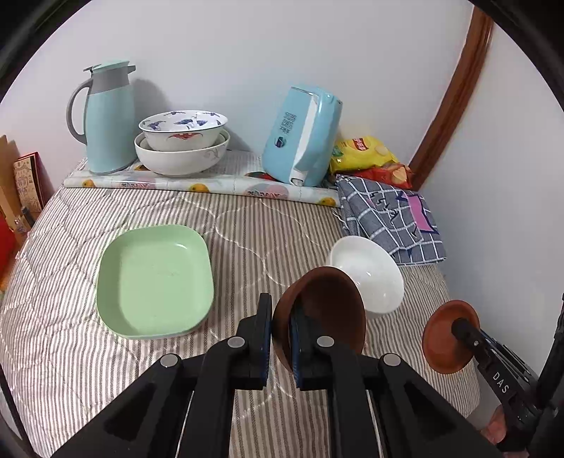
Can you tell me which is farther away, the brown bowl at (328,310) or the bed at (264,218)?
The bed.
Q: distance between the bed at (264,218) and the brown bowl at (328,310)? Measure in millimetres. No need to be exact.
248 mm.
Under 400 mm from the camera, point (134,292)?
Yes.
Distance of point (266,251) from the lens? Measure in millimetres. No need to be exact.
321 mm.
